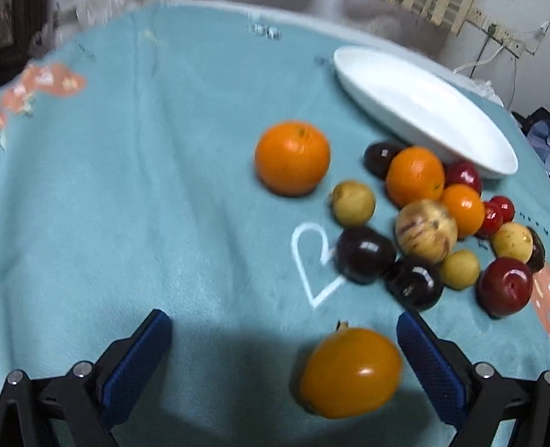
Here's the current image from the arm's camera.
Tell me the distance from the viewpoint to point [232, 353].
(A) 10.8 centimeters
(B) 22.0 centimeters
(A)
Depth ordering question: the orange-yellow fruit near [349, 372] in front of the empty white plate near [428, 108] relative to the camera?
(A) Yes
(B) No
(A)
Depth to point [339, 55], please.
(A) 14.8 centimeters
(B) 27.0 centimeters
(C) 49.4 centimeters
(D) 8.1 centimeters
(B)
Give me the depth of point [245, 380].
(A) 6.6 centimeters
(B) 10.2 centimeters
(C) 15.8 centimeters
(B)
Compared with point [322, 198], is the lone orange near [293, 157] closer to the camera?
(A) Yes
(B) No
(A)
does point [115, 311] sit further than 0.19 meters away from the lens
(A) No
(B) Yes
(A)
